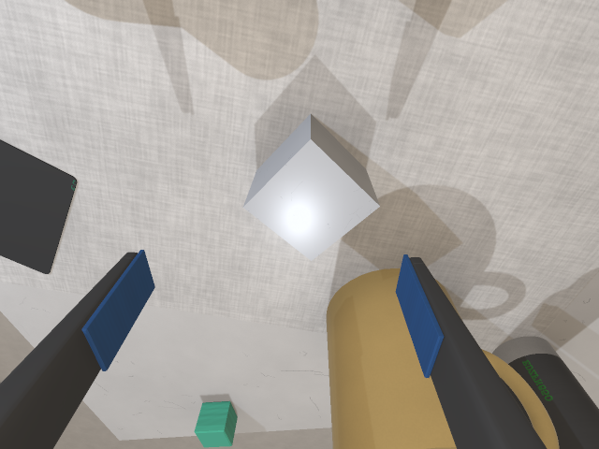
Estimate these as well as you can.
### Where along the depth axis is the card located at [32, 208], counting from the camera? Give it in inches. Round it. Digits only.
8

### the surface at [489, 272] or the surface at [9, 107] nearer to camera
surface at [9, 107]

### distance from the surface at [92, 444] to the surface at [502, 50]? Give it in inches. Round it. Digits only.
94

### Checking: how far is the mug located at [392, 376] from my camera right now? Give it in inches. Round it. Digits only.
6

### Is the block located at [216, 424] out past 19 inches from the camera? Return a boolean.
false

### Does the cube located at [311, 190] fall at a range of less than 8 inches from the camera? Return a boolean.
true

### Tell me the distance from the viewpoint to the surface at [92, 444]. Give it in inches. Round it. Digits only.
69

